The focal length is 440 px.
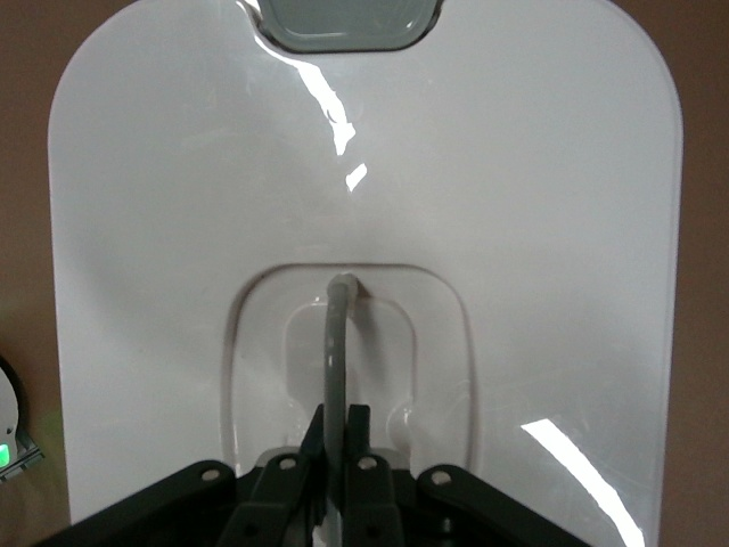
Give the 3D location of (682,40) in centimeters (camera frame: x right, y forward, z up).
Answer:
(23.9, 33.4, 18.1)

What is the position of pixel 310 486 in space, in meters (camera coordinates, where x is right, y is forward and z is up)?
(-0.015, 0.115, -0.054)

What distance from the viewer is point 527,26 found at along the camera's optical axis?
0.465 ft

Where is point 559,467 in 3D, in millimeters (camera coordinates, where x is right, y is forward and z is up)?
(70, 161, -70)

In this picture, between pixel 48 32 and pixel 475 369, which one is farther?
pixel 48 32

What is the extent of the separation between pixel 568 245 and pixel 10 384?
60.5 centimetres

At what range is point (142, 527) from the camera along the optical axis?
0.093m

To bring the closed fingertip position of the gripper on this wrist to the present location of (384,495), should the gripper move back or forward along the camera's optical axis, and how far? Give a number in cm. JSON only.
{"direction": "back", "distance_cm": 6.5}

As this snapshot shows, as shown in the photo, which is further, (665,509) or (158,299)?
(665,509)

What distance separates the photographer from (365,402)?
6.39 inches

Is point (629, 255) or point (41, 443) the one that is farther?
point (41, 443)

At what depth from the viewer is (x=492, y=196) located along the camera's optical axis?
0.492 feet

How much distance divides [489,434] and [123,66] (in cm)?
18.3

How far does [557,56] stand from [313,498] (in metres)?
0.154

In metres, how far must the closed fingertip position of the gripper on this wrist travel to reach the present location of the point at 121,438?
0.087

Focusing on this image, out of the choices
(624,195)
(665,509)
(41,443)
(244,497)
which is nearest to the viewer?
(244,497)

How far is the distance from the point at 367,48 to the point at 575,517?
0.605ft

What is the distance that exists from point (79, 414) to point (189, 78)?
134 millimetres

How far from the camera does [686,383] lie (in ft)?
1.267

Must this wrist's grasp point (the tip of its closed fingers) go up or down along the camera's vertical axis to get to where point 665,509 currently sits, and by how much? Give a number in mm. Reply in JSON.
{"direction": "down", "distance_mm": 157}

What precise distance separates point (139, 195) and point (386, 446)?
12.8 centimetres

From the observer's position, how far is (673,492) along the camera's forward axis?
409 millimetres

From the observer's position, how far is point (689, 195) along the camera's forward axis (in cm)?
35.5

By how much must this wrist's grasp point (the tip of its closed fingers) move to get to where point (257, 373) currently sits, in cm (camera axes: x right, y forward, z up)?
(-3.1, 0.2, 2.7)

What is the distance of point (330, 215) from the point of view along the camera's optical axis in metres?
0.154

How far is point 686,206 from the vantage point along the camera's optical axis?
357 millimetres

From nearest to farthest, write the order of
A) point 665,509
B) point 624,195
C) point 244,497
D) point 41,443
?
point 244,497 → point 624,195 → point 665,509 → point 41,443
